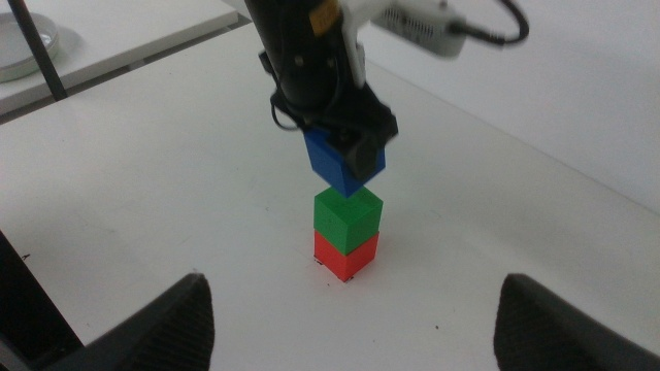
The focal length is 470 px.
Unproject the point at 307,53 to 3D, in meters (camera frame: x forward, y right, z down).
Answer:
(0.291, -0.014, -0.082)

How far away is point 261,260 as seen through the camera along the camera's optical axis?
0.531 m

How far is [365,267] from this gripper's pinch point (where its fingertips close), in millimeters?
419

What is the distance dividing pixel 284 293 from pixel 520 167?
380 mm

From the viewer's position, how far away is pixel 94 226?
0.555 metres

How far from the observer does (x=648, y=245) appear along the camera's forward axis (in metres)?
0.577

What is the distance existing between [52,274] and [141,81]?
0.354 meters

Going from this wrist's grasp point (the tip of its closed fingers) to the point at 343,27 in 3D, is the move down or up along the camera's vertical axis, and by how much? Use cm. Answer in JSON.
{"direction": "up", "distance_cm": 13.1}

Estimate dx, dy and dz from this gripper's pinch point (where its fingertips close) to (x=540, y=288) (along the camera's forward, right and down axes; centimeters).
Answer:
(-1.2, 4.1, -0.8)

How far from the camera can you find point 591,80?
0.574 m

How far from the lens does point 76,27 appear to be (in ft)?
2.775

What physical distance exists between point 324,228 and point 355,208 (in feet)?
0.150

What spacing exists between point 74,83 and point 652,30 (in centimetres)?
81.2

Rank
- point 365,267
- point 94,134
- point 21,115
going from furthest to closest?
1. point 21,115
2. point 94,134
3. point 365,267

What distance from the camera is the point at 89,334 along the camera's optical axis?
46.6 cm

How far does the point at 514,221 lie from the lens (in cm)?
59.2

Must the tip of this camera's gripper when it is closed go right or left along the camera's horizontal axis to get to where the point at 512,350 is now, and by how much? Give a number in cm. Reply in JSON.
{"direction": "right", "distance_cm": 3.6}

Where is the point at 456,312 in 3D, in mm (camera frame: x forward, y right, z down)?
(499, 134, 137)

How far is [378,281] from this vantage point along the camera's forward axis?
1.704 ft

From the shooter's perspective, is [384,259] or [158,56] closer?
[384,259]

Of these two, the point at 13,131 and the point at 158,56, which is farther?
the point at 158,56

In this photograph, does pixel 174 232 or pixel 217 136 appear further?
pixel 217 136

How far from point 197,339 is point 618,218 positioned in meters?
0.638

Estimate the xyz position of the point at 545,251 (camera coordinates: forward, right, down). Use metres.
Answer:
(0.562, 0.257, 0.081)

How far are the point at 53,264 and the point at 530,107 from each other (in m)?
0.633

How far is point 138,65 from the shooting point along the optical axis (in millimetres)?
838

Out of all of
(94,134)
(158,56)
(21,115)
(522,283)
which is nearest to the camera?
(522,283)
